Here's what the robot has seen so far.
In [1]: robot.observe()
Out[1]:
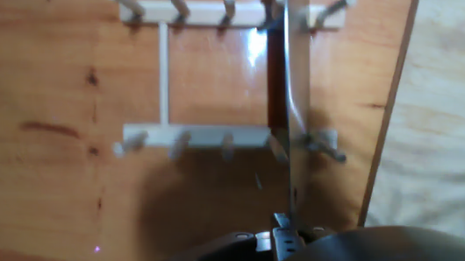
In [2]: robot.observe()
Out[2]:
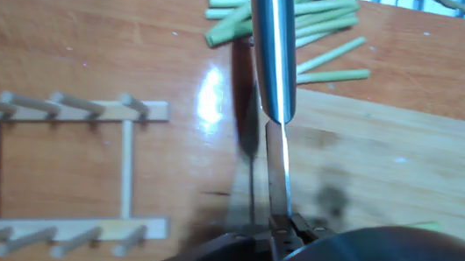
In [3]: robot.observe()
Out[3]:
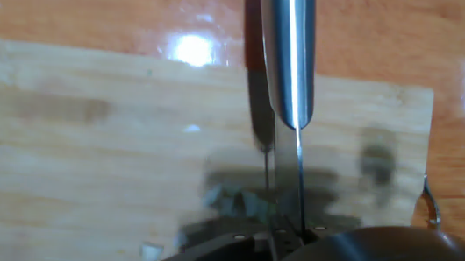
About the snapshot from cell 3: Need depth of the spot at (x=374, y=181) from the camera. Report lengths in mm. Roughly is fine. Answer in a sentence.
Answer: The distance between the lens and the spot at (x=374, y=181) is 310 mm.
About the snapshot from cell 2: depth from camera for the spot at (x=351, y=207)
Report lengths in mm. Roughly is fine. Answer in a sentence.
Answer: Looking through the camera, the spot at (x=351, y=207) is about 387 mm away.
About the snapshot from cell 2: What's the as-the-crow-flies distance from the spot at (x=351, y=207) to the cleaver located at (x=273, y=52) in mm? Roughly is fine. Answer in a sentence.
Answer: As the crow flies, the spot at (x=351, y=207) to the cleaver located at (x=273, y=52) is 239 mm.
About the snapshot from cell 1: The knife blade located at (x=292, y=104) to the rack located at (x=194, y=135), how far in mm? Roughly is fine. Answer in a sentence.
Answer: The rack located at (x=194, y=135) lies at a distance from the knife blade located at (x=292, y=104) of about 124 mm.
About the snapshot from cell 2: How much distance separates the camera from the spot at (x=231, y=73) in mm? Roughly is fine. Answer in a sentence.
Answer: The image puts the spot at (x=231, y=73) at a depth of 407 mm.
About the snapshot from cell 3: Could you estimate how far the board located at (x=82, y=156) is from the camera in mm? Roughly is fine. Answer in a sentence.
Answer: The camera sees the board located at (x=82, y=156) at a depth of 290 mm.
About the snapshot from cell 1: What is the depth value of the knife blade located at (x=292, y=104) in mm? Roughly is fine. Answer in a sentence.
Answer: The depth of the knife blade located at (x=292, y=104) is 312 mm.
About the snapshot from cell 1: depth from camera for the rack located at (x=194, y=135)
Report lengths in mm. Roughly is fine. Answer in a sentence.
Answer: The z-distance from the camera to the rack located at (x=194, y=135) is 399 mm.
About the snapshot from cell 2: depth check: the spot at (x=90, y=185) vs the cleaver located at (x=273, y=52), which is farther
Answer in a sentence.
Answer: Of the spot at (x=90, y=185) and the cleaver located at (x=273, y=52), the one farther from the camera is the spot at (x=90, y=185).
